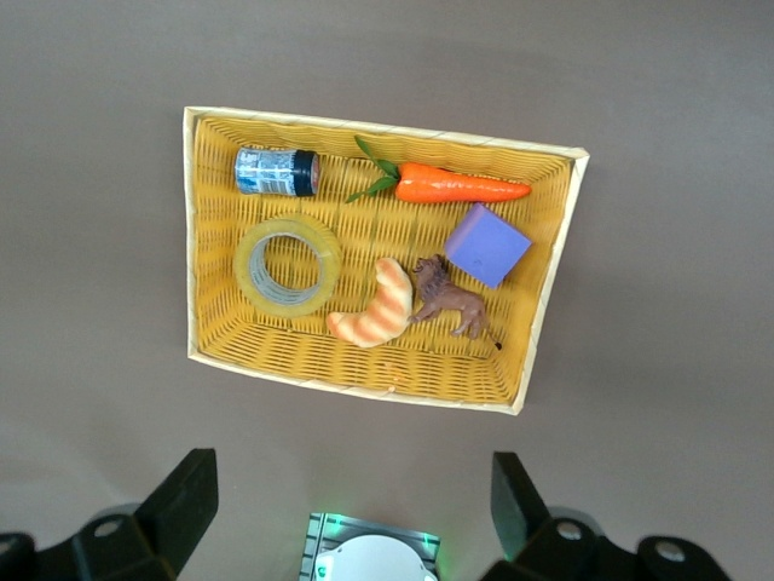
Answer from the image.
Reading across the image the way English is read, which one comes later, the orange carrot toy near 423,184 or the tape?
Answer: the orange carrot toy
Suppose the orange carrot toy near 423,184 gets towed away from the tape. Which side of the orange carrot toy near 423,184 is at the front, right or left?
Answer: right
